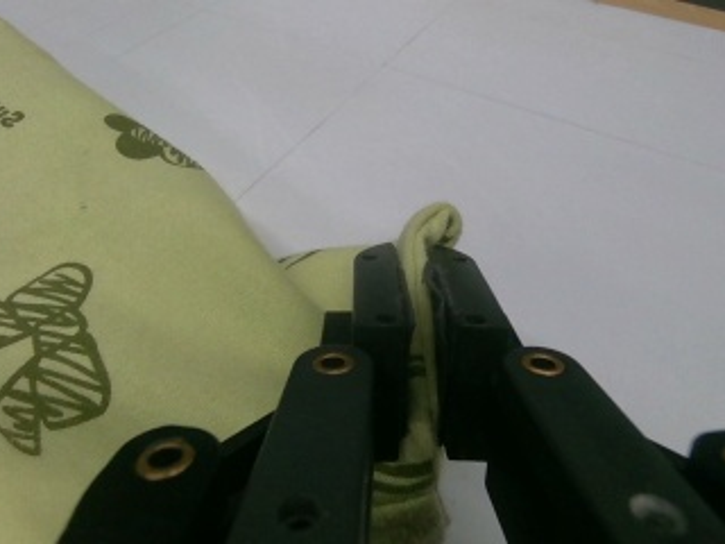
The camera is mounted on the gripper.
depth gap the spot at (719,91) vs the spot at (676,264): 7.7 centimetres.
depth gap the spot at (275,119) vs the spot at (125,347): 13.4 centimetres.
depth gap the spot at (519,94) vs the spot at (350,400): 18.2 centimetres.
range the spot at (676,264) to the spot at (275,119): 17.2 centimetres.
